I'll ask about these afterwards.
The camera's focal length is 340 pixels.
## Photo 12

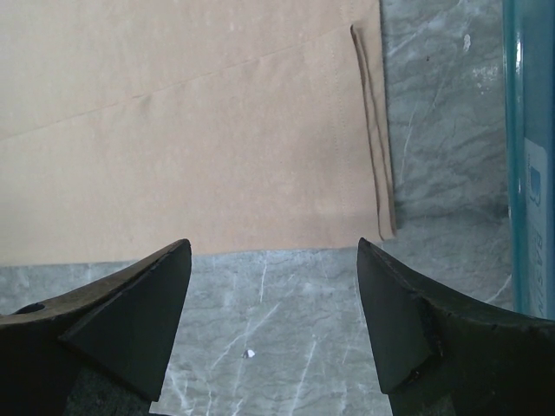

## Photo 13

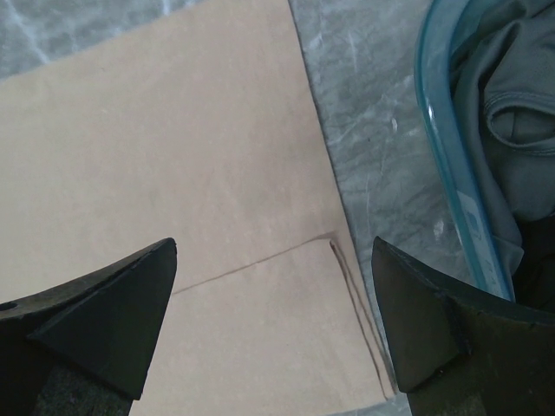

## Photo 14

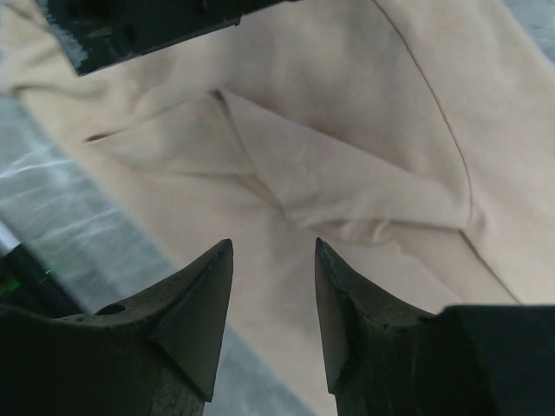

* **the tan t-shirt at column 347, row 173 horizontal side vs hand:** right
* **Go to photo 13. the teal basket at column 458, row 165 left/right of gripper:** right
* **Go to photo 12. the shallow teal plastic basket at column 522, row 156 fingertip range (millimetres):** 103
